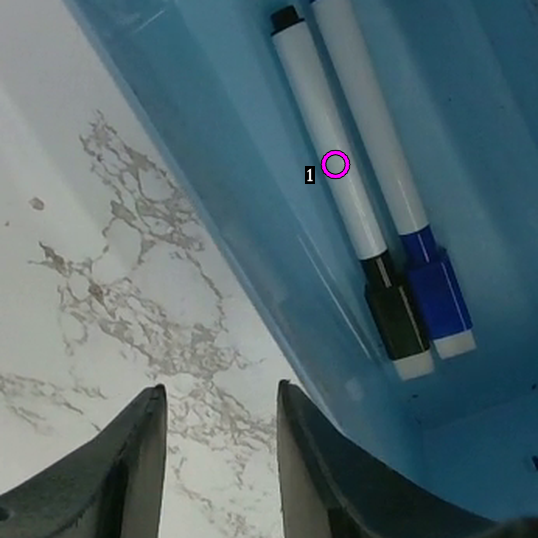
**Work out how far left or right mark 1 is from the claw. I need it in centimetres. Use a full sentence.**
The off-center distance of mark 1 from the gripper centerline is 3.3 cm right.

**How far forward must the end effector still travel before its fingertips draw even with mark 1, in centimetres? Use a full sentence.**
In the pointing direction, the distance still to close between the jaws and mark 1 is 6.6 cm.

